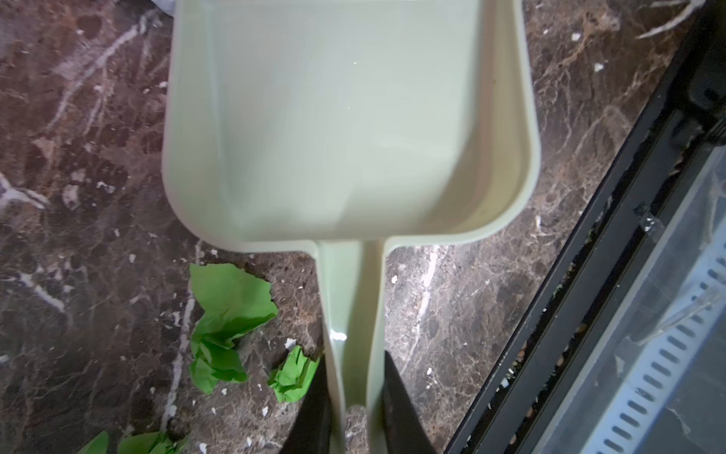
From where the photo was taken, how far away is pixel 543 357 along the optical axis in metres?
0.196

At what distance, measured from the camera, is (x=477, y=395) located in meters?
0.201

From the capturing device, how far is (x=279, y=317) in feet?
0.626

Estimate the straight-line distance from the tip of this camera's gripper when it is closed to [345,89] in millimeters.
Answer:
99

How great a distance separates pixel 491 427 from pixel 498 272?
0.376ft

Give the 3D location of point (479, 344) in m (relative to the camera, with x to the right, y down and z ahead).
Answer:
(0.094, 0.090, 0.195)

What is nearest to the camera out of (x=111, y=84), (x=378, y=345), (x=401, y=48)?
(x=378, y=345)

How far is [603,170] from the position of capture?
0.189 meters

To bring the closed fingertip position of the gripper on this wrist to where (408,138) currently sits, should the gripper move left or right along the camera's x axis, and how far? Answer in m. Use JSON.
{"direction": "right", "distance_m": 0.021}

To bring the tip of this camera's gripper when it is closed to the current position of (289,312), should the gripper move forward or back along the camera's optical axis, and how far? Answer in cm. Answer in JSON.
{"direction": "forward", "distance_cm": 9.7}

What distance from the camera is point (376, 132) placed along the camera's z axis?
0.327ft

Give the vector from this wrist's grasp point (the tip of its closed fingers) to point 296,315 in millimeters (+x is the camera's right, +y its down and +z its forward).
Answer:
(-44, 17, 97)

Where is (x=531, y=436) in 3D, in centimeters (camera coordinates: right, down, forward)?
(13.7, 15.8, 19.8)

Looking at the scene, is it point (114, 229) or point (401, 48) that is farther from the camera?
point (114, 229)

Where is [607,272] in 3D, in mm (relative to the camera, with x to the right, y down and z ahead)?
(191, 38, 193)

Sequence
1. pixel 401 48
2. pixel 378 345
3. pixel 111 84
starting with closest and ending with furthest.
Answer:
pixel 378 345 < pixel 401 48 < pixel 111 84

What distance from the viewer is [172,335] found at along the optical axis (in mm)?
190

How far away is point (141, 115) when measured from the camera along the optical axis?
0.595 ft

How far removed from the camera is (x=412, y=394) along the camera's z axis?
0.196 metres

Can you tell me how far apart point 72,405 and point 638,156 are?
0.460 m

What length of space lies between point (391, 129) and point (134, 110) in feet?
0.637

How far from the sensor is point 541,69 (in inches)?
7.25

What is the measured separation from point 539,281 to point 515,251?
0.029m

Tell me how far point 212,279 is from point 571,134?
275 millimetres

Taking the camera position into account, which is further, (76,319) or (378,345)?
(76,319)

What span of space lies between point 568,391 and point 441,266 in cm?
13.5
